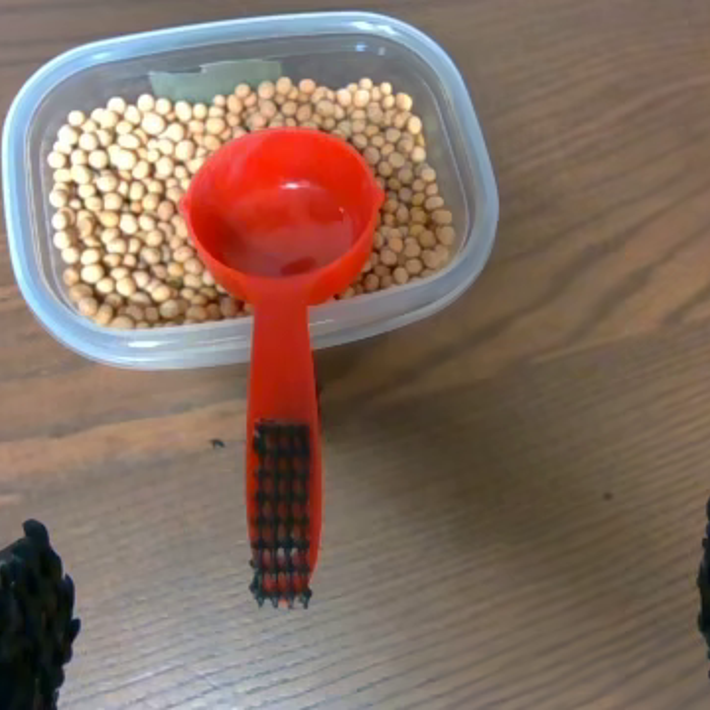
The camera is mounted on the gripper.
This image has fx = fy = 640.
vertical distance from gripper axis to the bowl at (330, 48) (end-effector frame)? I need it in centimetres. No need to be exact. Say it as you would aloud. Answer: Eight centimetres up.
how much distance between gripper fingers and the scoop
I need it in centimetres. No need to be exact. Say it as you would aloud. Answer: Seventeen centimetres.
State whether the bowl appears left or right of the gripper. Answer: Left.
